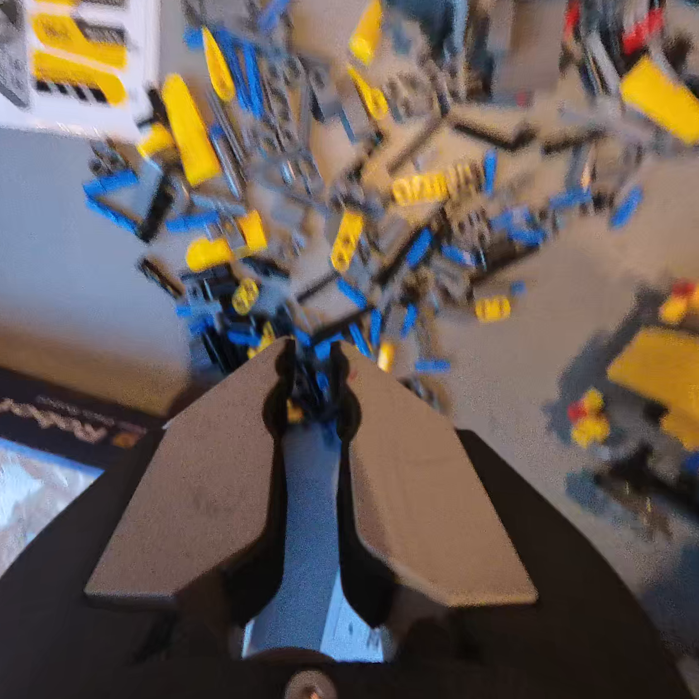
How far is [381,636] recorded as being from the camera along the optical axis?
0.253 meters

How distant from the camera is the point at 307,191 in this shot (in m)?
0.200

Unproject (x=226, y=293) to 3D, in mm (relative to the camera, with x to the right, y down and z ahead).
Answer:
(-59, -25, 208)

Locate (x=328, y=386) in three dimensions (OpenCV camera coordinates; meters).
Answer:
(-0.012, 0.019, 0.216)

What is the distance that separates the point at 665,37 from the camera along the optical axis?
0.198m

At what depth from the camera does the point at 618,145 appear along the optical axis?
0.679 ft

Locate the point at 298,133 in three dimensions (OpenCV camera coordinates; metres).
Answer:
(-0.023, -0.088, 0.192)

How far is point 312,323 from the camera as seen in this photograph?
21.5 cm

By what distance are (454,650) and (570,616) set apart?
0.017 metres

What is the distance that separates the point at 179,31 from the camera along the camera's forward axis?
0.189 meters

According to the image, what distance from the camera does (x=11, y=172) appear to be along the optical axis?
196 mm

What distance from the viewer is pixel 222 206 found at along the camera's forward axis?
0.645 ft

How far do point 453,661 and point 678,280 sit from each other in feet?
0.730

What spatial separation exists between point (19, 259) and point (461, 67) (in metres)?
0.211

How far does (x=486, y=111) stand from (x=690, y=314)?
0.121m

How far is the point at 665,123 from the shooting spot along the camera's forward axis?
198mm
